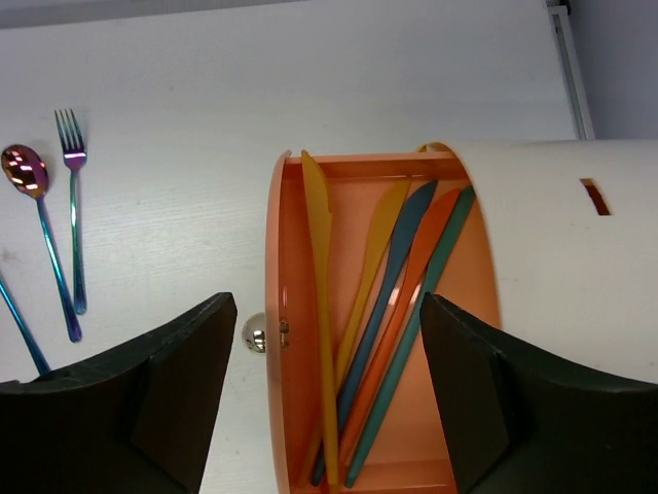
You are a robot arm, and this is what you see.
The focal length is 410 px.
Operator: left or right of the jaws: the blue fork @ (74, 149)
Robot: Left, no doubt.
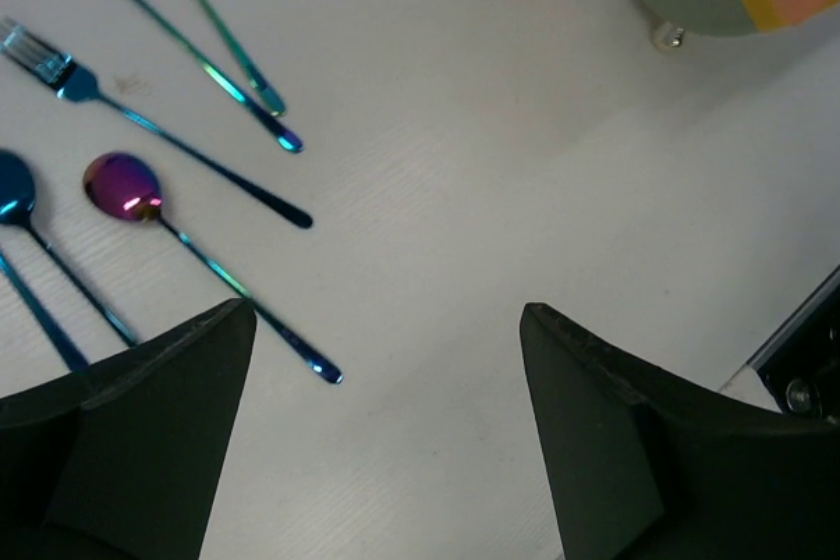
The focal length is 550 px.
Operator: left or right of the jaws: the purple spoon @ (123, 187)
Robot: Left, no doubt.
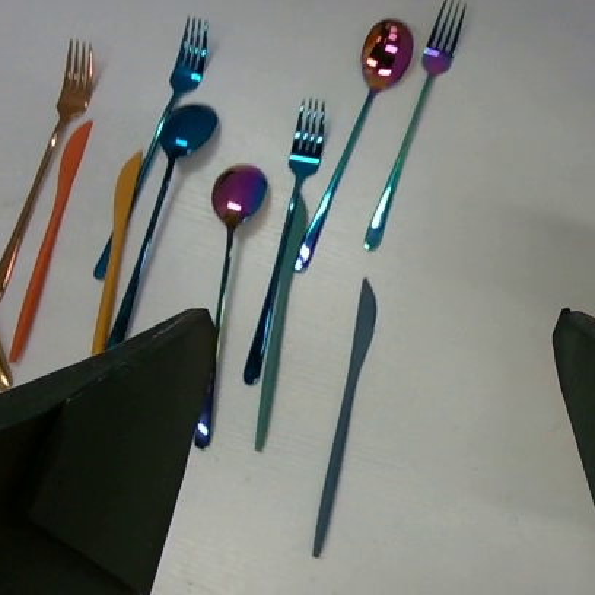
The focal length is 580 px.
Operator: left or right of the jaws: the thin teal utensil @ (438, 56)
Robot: Right, no doubt.
